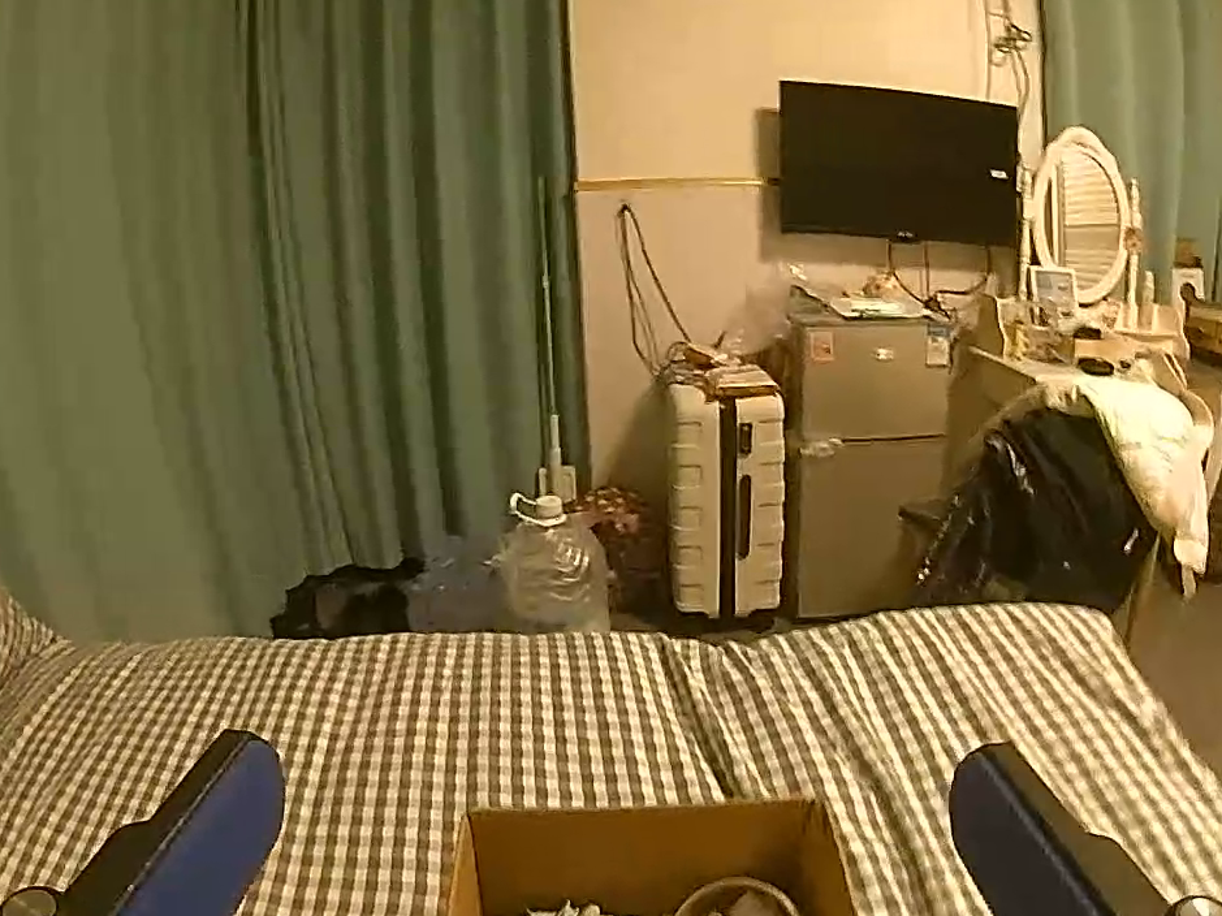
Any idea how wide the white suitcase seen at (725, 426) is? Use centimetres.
27.7

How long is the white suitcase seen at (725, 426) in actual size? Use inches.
24.9

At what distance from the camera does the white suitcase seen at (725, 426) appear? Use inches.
73.0

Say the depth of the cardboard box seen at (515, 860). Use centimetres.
45.2

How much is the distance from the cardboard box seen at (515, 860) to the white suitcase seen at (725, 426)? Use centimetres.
149.3

